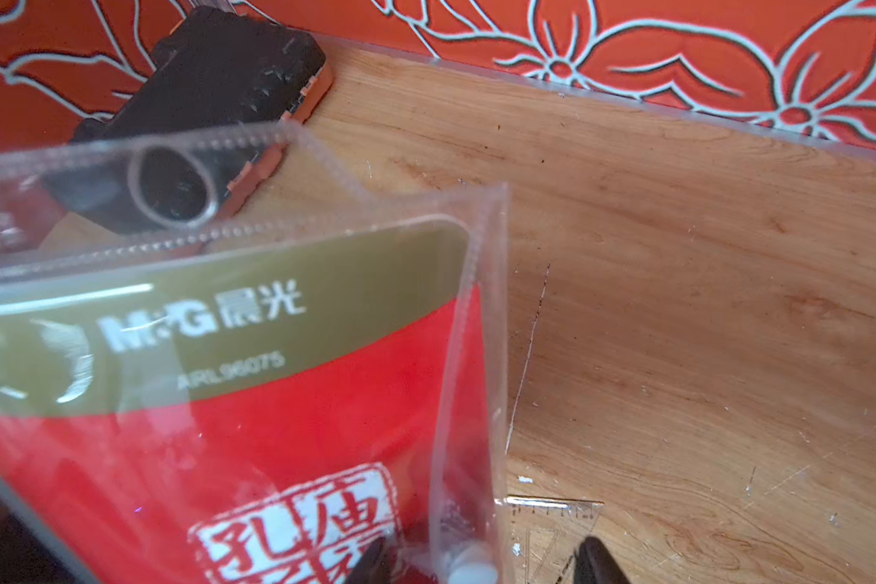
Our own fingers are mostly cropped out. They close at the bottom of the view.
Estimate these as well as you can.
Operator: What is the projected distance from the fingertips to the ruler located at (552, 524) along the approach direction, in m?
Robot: Approximately 0.149 metres.
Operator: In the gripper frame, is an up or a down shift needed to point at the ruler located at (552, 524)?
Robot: It's down.
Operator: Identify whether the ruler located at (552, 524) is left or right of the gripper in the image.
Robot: The answer is right.
